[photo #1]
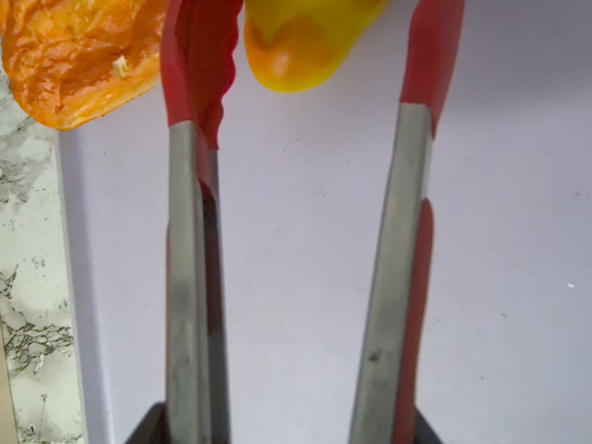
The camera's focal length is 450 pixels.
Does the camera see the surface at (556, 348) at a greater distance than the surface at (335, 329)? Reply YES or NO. NO.
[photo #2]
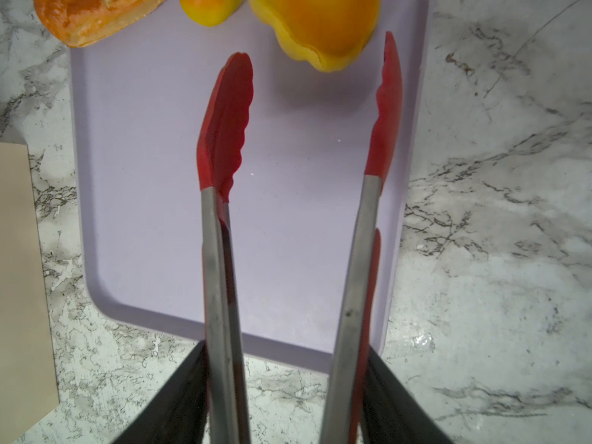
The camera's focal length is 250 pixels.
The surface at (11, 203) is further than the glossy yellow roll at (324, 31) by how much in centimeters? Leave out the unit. 10.1
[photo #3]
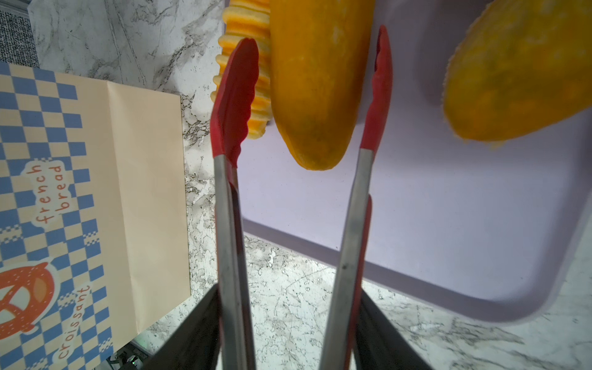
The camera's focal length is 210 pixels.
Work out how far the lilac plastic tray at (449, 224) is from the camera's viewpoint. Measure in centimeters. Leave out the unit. 15.0
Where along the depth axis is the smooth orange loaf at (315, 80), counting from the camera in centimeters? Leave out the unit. 12.1
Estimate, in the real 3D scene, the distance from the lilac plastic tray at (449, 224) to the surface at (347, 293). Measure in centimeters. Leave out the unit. 12.7
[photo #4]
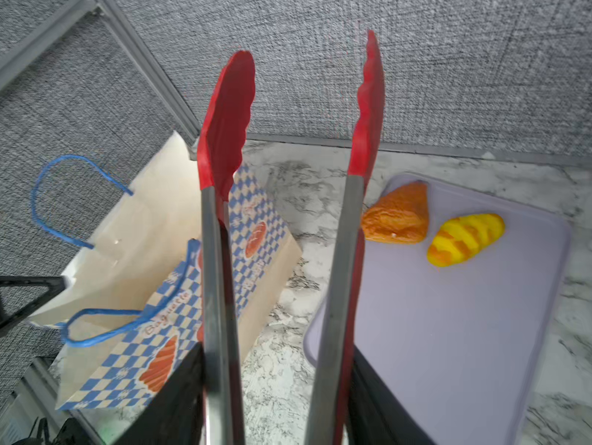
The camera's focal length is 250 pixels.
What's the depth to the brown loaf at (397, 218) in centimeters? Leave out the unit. 44.4
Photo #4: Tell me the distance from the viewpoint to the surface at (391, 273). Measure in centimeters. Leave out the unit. 44.8
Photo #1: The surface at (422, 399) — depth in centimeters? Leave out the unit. 18.8
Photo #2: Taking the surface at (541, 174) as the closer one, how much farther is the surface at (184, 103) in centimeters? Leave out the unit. 3.4
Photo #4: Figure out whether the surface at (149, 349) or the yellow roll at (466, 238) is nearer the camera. surface at (149, 349)
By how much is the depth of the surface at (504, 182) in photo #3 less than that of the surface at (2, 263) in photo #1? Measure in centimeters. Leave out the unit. 13.6
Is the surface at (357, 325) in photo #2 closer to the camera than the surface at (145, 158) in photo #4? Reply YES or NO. YES.
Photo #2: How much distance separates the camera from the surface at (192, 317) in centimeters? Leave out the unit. 22.3
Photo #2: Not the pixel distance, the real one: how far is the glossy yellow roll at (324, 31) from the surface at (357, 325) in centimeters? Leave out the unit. 13.1
